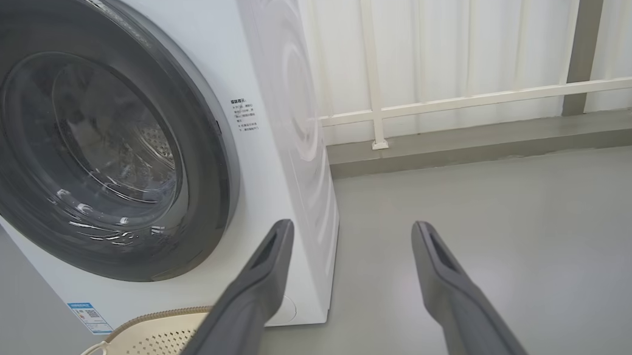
From the camera, how far is pixel (x=93, y=73)?
Answer: Pixel (x=93, y=73) sits about 47.2 centimeters away.
So how far is the white railing near (x=502, y=92) from pixel (x=264, y=180)?
Answer: 105.0 centimeters
Is the camera more than 49 centimeters away from the white railing near (x=502, y=92)? Reply YES or NO.
Answer: YES
Do you think pixel (x=382, y=200) or pixel (x=162, y=115) is closer to the camera?
Answer: Pretty sure it's pixel (x=162, y=115).
